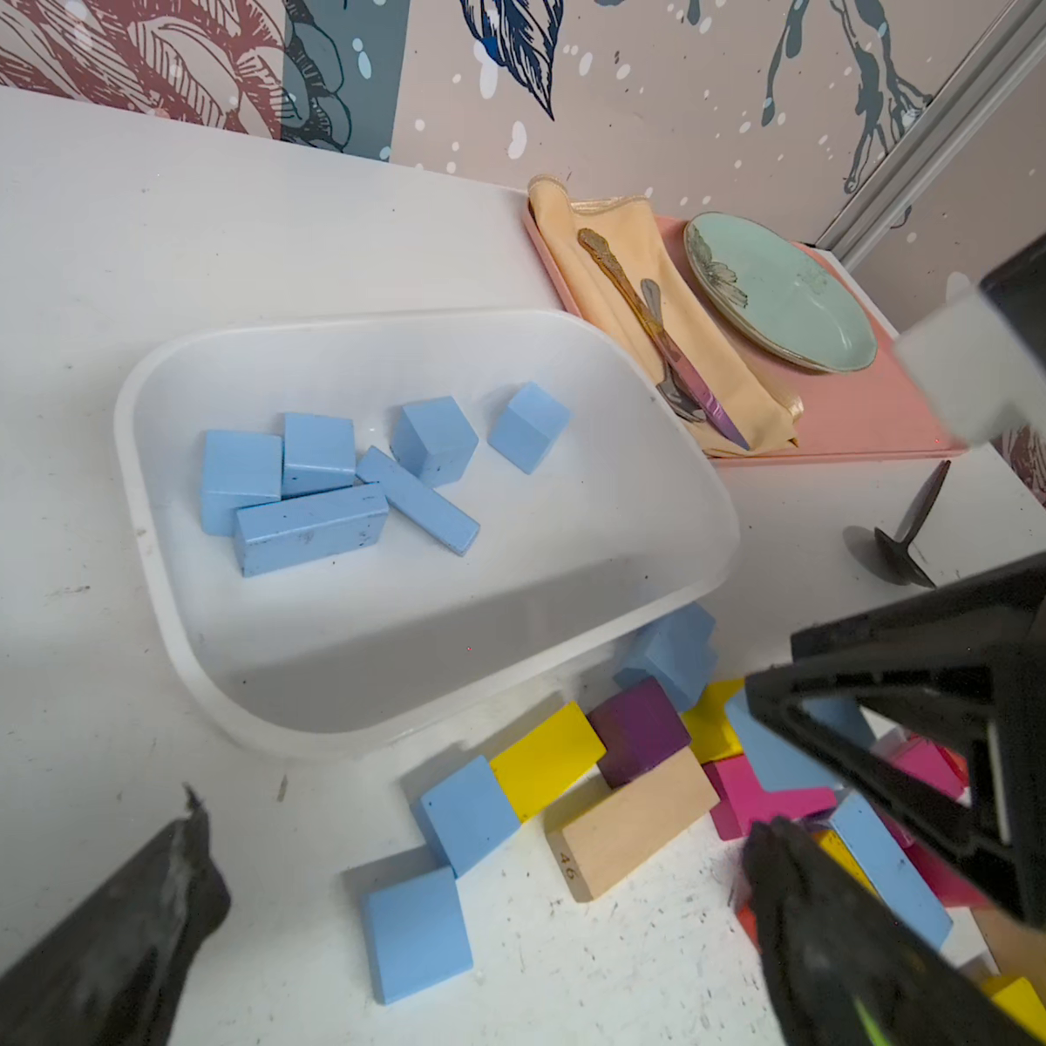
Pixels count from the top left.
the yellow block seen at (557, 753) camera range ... 0.240 m.
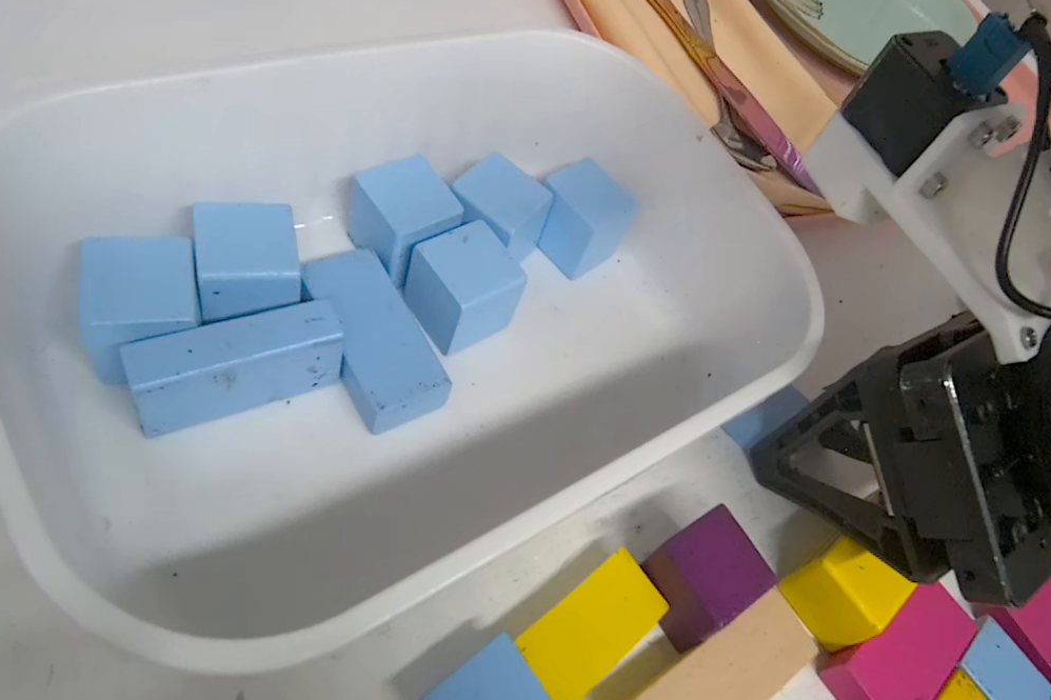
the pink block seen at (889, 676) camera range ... 0.239 m.
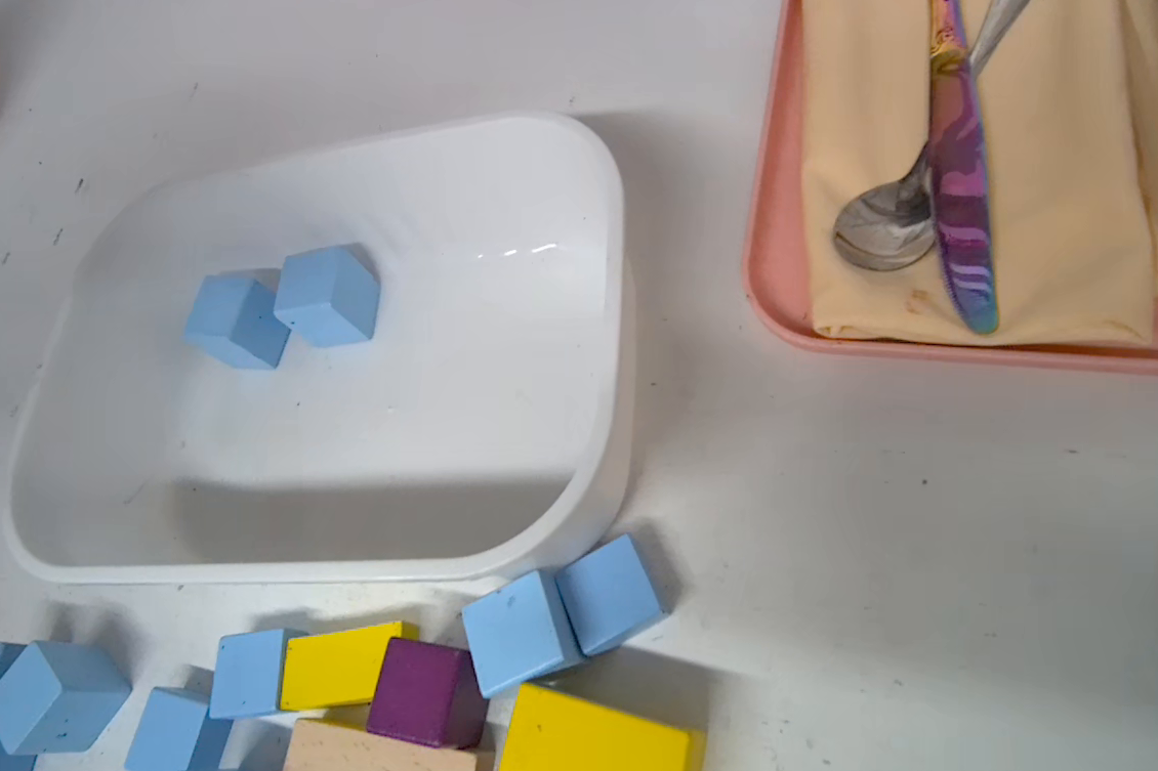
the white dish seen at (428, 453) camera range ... 0.292 m.
